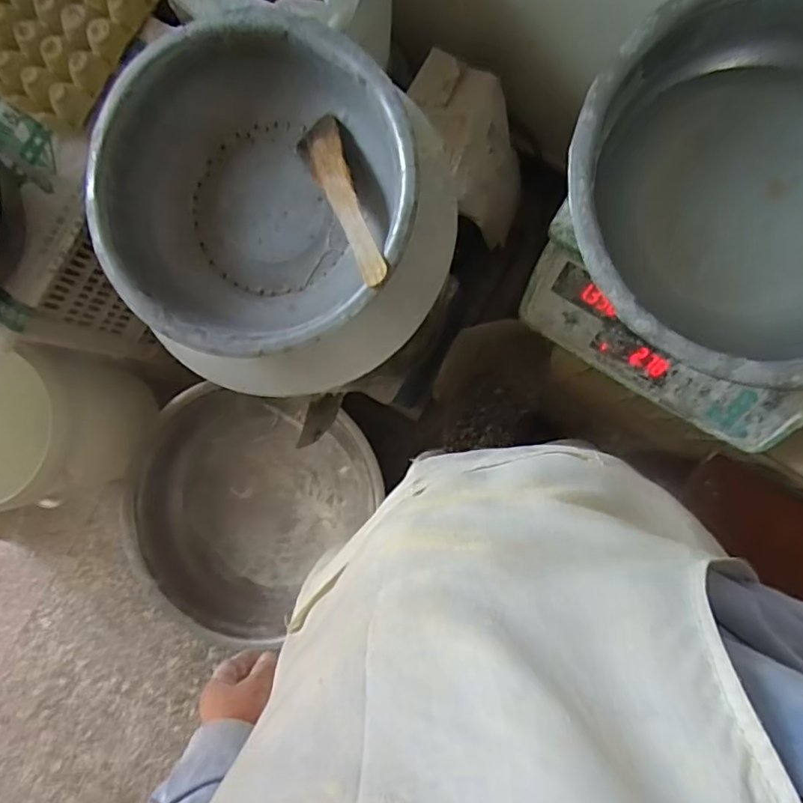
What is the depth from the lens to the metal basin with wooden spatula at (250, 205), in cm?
55.0
